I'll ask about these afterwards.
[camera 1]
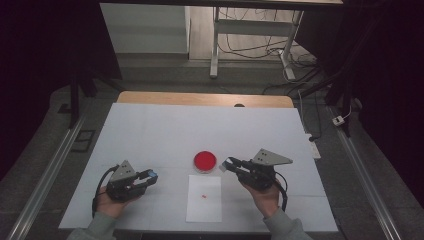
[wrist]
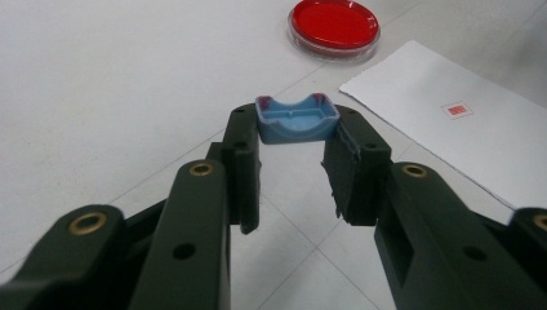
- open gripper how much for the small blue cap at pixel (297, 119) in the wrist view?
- 12 mm
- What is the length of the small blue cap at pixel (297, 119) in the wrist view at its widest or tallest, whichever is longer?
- 23 mm
